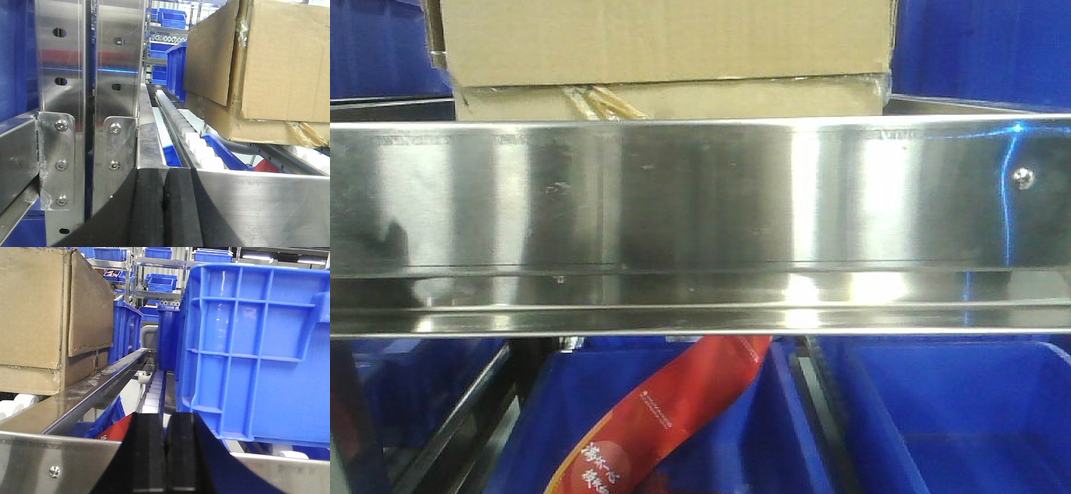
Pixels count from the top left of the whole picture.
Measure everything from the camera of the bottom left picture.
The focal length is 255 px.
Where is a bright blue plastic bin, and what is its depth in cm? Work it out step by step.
Location: (252, 350)
Edge pixels: (251, 441), (260, 265)
Apparent span = sqrt((260 - 251)^2 + (441 - 265)^2) = 176 px
Physical span ≈ 17.1 cm
Depth = focal length * physical span / apparent span = 255 * 17.1 / 176 = 24.8 cm
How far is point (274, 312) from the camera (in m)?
0.244
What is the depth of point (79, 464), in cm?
18.4
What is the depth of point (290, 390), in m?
0.259
